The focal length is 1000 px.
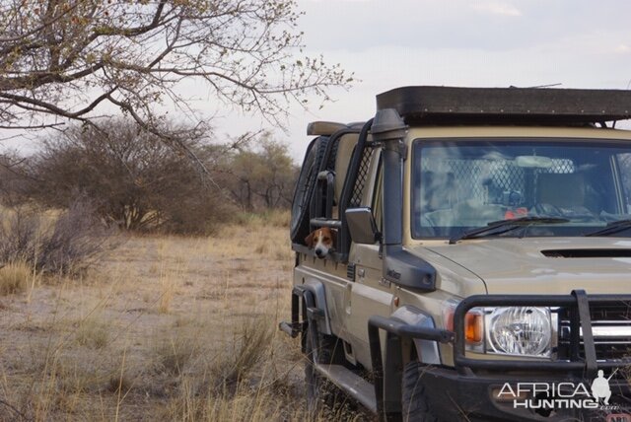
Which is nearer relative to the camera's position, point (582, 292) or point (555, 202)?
point (582, 292)

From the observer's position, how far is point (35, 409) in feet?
19.4

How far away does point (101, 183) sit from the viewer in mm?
23781

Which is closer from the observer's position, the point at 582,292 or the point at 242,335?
the point at 582,292

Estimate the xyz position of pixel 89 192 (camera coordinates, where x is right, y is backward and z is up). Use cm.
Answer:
(-539, -2378, 43)

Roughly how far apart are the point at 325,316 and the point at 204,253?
573 inches

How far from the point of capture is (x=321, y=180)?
6.61m

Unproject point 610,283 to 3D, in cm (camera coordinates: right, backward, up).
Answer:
(124, -418, -30)

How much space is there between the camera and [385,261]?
4.94 meters

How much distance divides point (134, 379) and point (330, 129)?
2.33 meters

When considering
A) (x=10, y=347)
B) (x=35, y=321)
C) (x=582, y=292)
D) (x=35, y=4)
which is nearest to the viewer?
(x=582, y=292)

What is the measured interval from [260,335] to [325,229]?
5.73 ft

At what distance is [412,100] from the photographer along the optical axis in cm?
525

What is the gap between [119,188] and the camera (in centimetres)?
2383

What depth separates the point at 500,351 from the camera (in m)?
4.12

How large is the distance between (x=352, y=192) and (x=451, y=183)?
97 cm

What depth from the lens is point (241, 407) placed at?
552cm

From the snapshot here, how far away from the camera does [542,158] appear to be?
543 centimetres

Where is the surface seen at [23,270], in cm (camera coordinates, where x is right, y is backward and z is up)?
(-397, -1355, -81)

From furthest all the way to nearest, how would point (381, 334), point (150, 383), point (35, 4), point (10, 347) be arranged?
point (10, 347) → point (150, 383) → point (35, 4) → point (381, 334)

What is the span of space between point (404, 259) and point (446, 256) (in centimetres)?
21

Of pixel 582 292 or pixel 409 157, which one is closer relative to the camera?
pixel 582 292

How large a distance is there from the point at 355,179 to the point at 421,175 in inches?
34.1
